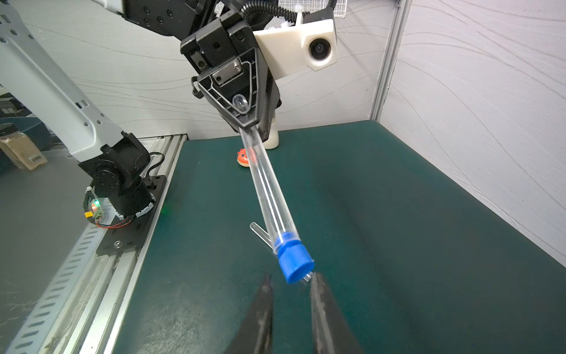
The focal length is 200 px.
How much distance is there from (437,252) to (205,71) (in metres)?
0.471

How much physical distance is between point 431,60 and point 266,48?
593 millimetres

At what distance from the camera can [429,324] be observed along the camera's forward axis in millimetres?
287

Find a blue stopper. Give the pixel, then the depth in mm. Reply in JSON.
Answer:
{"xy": [296, 263], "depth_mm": 95}

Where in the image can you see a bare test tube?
[260,233]

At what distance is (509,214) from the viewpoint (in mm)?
440

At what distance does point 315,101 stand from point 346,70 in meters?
0.141

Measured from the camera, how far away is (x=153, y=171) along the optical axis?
538mm

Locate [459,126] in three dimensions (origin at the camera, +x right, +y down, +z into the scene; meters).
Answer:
(0.440, -0.112, 0.516)

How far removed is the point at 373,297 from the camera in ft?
1.030

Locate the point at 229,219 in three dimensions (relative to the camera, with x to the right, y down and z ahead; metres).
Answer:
(-0.129, 0.093, 0.422)

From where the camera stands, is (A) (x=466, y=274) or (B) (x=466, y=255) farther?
(B) (x=466, y=255)

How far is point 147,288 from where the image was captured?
12.32 inches

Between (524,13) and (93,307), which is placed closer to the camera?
(93,307)

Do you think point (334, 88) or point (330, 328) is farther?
point (334, 88)

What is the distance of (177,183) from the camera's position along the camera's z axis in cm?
50.5

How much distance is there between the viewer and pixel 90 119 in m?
0.317

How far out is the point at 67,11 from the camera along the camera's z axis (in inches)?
19.12

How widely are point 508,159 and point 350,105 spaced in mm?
474
